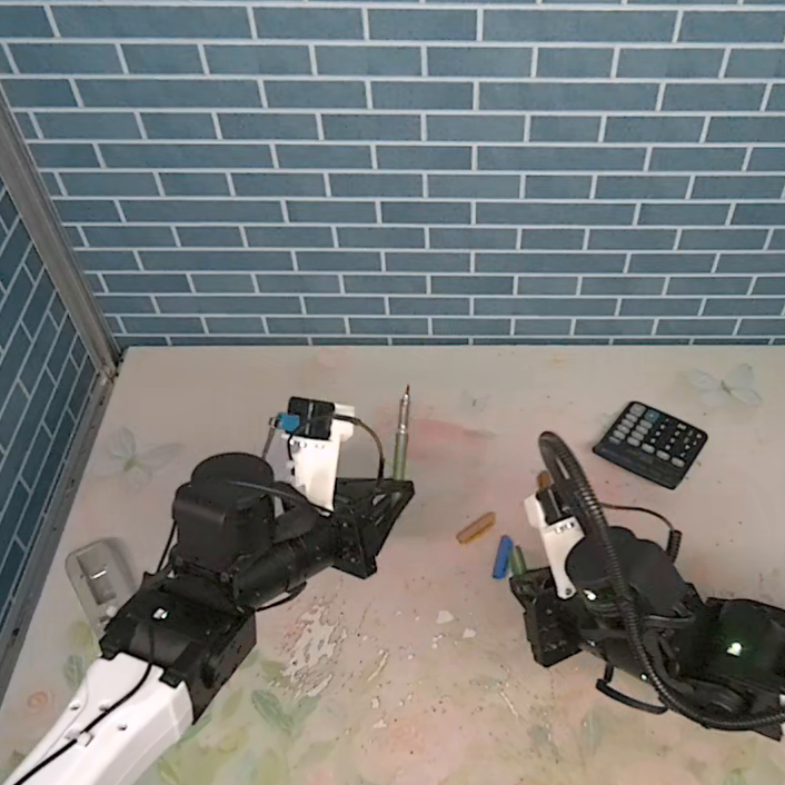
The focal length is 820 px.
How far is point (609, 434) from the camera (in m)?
1.116
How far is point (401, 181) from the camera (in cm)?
104.2
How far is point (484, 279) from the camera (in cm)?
117.5
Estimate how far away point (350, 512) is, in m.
0.643
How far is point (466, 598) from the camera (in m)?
0.980
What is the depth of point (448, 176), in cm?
104.5
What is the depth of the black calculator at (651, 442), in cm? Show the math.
Real span ~ 12.1 cm
Edge pixels: (610, 422), (692, 463)
Span in the image = sqrt((692 - 610)**2 + (463 - 422)**2) = 92 px
Depth = focal length * real span / span in the image = 820 * 12.1 / 92 = 107.8 cm
